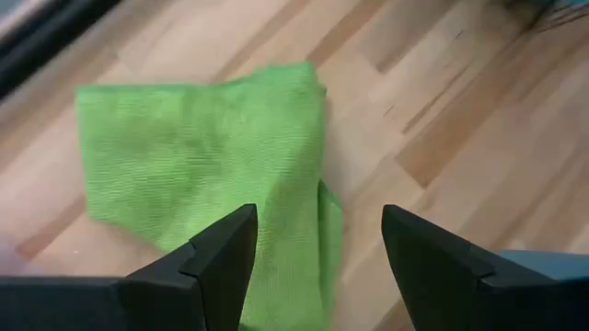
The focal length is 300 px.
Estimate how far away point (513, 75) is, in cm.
27.1
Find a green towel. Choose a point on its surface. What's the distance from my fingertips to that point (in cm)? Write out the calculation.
Where the fingertips would meet: pixel (324, 220), depth ≈ 11.0 cm
Green towel: pixel (199, 150), depth ≈ 21.3 cm
Ahead = object depth − fingertip depth = 21.3 − 11.0 = 10.3 cm
Right of the fingertips ≈ -7.9 cm
Down from the fingertips ≈ -3.2 cm
Total distance = √(ahead² + right² + down²) = √(10.3² + (-7.9)² + (-3.2)²) = 13.4 cm
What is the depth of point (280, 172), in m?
0.20
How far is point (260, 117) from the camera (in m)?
0.21
